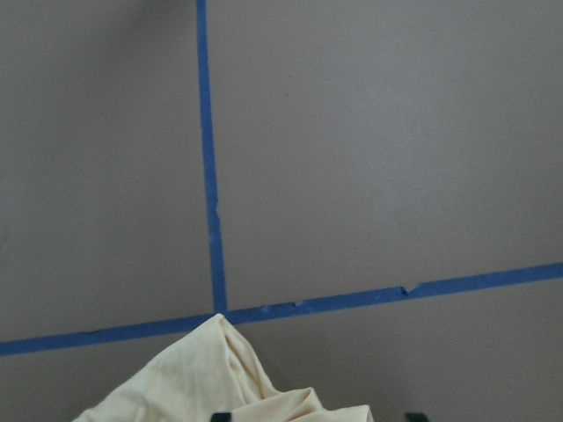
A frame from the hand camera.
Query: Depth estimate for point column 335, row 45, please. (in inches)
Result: 15.0 in from the camera.
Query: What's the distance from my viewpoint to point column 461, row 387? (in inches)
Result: Approximately 9.8 in.
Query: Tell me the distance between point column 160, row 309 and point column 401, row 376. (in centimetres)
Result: About 17.0 cm, straight-line.
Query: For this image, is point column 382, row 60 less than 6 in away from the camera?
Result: no
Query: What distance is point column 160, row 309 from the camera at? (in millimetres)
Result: Point column 160, row 309 sits about 292 mm away.
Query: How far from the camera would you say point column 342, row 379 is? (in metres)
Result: Point column 342, row 379 sits about 0.259 m away.
